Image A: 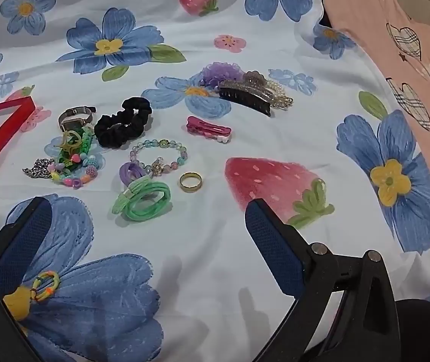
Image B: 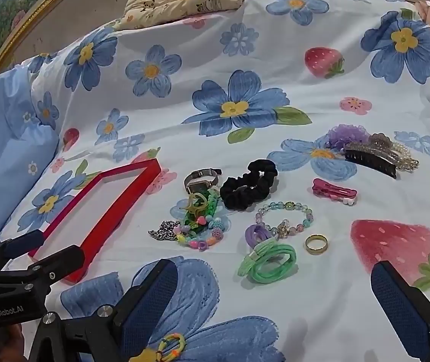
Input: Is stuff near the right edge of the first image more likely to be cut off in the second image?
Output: Yes
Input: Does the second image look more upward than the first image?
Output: Yes
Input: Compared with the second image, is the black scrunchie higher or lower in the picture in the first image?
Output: Higher
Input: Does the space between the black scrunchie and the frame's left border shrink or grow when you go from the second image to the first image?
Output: Shrink
